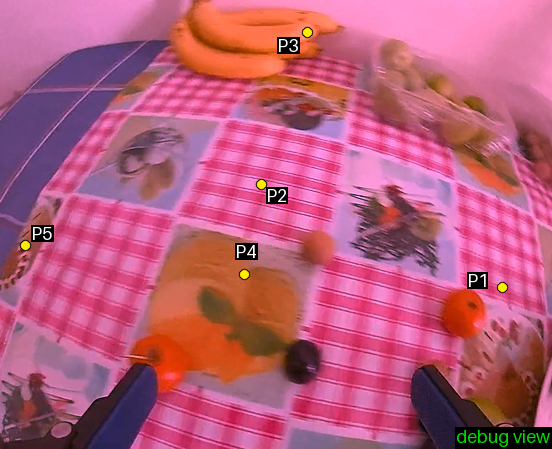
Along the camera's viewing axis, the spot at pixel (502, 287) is 23.0 centimeters out.
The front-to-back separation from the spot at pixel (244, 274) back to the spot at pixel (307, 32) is 10.2 centimeters.
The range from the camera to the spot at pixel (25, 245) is 22.9 centimeters.
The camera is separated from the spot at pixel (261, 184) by 27.1 centimeters.
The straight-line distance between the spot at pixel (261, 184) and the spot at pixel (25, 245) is 24.4 centimeters.
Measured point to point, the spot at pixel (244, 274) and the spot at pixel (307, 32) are 30.4 centimeters apart.
